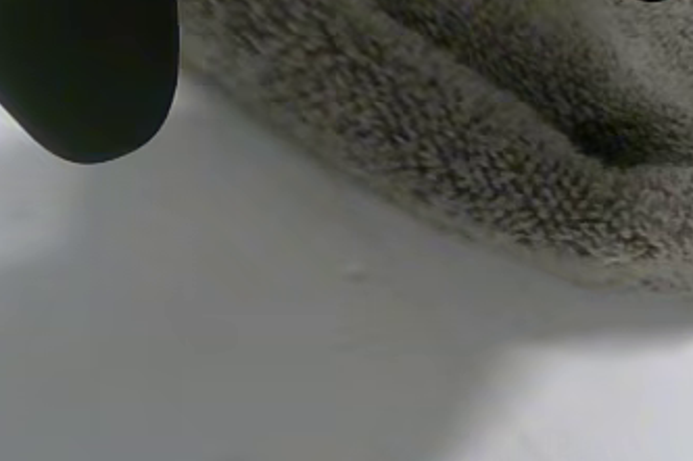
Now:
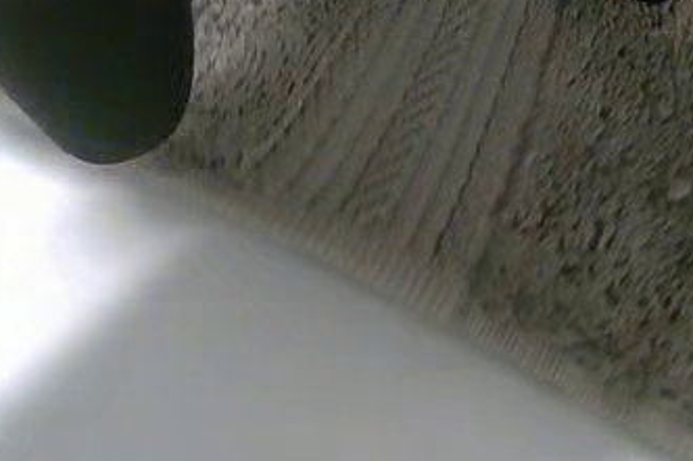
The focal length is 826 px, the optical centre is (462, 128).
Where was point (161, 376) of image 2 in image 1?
out of view
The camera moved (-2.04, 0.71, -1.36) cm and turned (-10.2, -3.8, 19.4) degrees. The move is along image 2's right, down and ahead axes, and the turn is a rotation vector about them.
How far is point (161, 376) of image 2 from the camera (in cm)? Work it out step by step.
Same point in image 1: out of view, so can't triangulate
Estimated depth ≈ 11.5 cm
